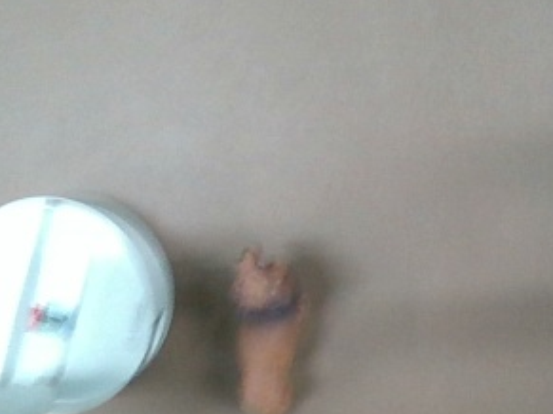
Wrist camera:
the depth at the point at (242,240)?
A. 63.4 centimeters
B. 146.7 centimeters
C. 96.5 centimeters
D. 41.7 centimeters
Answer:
D.
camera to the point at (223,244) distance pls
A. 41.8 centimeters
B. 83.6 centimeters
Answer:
A.
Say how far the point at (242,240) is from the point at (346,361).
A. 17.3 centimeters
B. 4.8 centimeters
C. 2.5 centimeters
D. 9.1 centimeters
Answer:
D.
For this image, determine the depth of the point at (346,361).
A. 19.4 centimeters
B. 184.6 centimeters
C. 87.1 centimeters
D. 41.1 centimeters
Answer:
D.
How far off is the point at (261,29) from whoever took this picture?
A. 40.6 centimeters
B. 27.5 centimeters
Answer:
A.
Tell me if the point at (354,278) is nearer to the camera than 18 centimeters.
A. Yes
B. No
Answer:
B.
